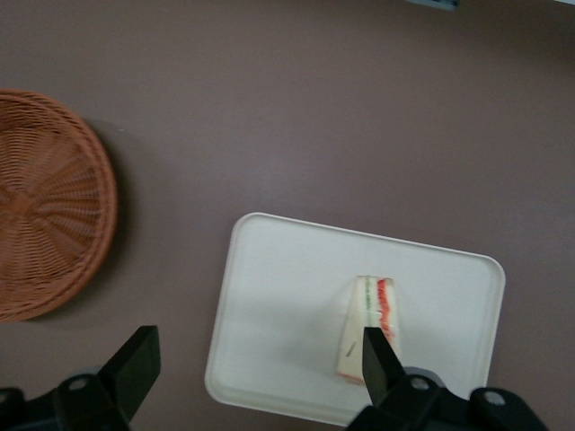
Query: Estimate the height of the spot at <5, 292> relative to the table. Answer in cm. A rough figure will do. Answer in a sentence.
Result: Its height is 2 cm.
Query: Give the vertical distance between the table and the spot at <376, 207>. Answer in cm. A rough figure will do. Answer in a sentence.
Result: Its height is 0 cm.
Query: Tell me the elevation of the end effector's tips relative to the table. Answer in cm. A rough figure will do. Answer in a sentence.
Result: The drop is 32 cm.
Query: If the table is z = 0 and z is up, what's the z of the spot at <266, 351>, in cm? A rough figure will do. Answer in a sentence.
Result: Its height is 0 cm.
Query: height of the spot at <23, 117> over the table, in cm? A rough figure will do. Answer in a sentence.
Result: It's 3 cm up.
